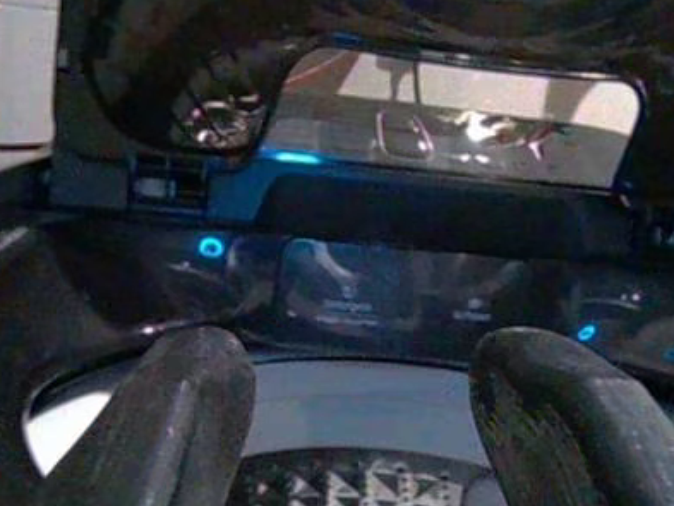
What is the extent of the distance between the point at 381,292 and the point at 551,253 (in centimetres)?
13.5

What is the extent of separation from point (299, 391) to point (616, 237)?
0.29m

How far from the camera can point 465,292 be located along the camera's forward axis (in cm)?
55.3

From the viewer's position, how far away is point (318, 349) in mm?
562

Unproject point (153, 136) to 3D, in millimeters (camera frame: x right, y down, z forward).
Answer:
(-125, -80, 477)

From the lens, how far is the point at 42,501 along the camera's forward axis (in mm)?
62

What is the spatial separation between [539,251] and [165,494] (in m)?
0.52

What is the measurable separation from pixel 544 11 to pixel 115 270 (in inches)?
13.00

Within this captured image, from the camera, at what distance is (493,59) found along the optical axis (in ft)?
1.49

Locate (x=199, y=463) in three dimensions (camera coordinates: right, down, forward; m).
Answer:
(-0.014, 0.022, 0.071)

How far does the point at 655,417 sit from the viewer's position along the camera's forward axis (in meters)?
0.07

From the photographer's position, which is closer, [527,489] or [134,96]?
[527,489]

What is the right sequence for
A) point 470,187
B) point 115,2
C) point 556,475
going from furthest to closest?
point 470,187 > point 115,2 > point 556,475

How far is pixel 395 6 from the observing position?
0.44 metres

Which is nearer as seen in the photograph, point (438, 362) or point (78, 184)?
point (78, 184)

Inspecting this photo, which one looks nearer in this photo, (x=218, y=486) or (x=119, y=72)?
(x=218, y=486)

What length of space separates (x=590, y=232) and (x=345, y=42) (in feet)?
0.80

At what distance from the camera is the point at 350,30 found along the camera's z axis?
1.453 ft

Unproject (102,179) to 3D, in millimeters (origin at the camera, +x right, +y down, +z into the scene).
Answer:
(-163, -51, 480)

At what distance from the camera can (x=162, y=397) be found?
0.241 ft

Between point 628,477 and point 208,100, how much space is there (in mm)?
438

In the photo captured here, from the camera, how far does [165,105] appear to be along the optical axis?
0.47m

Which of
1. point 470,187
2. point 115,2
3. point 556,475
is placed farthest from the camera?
point 470,187
